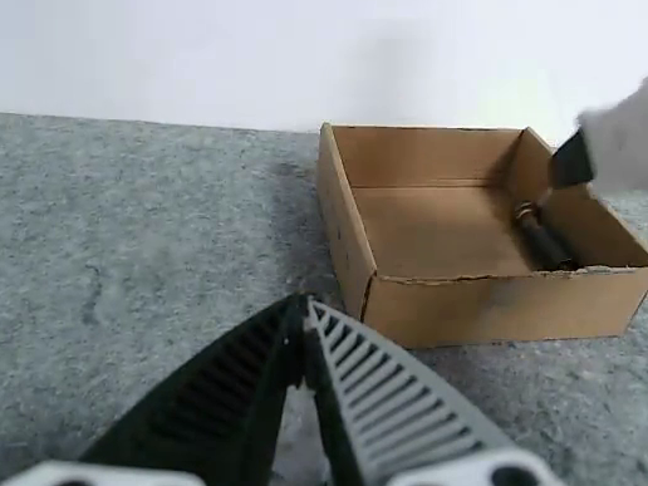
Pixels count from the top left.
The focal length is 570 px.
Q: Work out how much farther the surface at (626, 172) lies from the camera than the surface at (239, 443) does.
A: 0.146 m
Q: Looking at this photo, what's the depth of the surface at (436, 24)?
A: 0.417 m
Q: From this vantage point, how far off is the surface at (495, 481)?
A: 0.076 m
